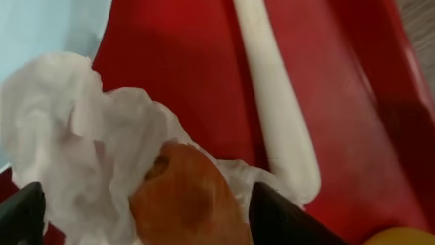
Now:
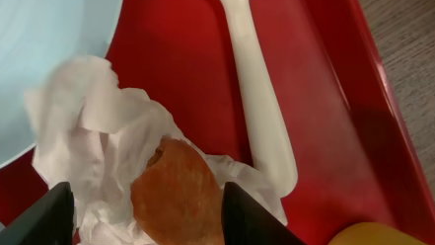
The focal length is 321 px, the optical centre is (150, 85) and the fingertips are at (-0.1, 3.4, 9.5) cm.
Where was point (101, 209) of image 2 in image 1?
[99, 228]
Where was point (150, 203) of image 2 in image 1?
[156, 218]
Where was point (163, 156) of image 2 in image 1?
[170, 164]
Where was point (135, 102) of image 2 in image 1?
[133, 105]
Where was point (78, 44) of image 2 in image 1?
[65, 42]
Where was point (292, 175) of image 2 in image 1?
[314, 180]
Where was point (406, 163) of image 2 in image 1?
out of view
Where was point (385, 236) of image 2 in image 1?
[419, 242]
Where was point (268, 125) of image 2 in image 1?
[286, 125]
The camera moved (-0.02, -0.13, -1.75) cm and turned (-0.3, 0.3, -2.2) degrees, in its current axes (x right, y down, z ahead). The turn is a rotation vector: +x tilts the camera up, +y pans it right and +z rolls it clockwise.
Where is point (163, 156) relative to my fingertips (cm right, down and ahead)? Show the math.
Match in image 1: (170, 164)
Lens distortion: small
Without the rotation = (170, 164) rotated by (0.3, -0.3, 2.2) degrees = (165, 163)
Shift in y = 163 − 156 = 7 px, too small to triangulate
Depth ≈ 12.3 cm
Right of the camera = (x − centre x) × depth / focal length = (163 − 150) × 12.3 / 321 = 0.5 cm
Down from the camera = (y − centre y) × depth / focal length = (156 − 85) × 12.3 / 321 = 2.7 cm
From the fingertips = (right, down, depth) − fingertips = (0.5, 2.7, 12.3) − (-0.1, 3.4, 9.5) = (0.6, -0.7, 2.8) cm
Would closing now pinch that exact spot? no
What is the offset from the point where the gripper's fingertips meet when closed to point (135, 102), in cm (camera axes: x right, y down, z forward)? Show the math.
Match in image 1: (133, 105)
Lens distortion: small
Without the rotation = (133, 105) rotated by (0.3, -0.3, 2.2) degrees = (131, 103)
Shift in x = 131 − 135 = -4 px, too small to triangulate
Depth ≈ 12.0 cm
Right of the camera = (x − centre x) × depth / focal length = (135 − 150) × 12.0 / 321 = -0.6 cm
Down from the camera = (y − centre y) × depth / focal length = (102 − 85) × 12.0 / 321 = 0.6 cm
From the fingertips = (right, down, depth) − fingertips = (-0.6, 0.6, 12.0) − (-0.1, 3.4, 9.5) = (-0.5, -2.8, 2.5) cm
Would closing now pinch that exact spot? no
